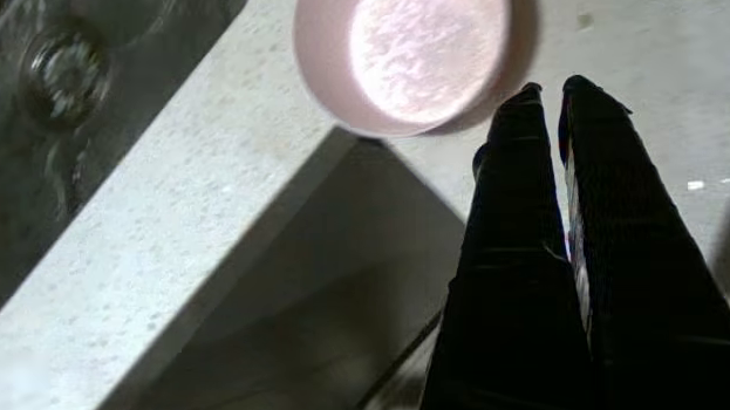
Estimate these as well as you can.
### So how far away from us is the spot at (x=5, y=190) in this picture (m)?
Depth: 0.867 meters.

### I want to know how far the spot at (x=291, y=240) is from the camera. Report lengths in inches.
Around 20.1 inches.

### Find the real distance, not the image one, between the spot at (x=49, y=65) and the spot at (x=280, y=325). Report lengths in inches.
Roughly 16.9 inches.

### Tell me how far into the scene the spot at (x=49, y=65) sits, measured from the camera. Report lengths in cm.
84.5 centimeters or so.

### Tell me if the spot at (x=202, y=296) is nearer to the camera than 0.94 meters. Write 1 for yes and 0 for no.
1

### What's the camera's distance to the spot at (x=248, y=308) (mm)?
549 millimeters from the camera.

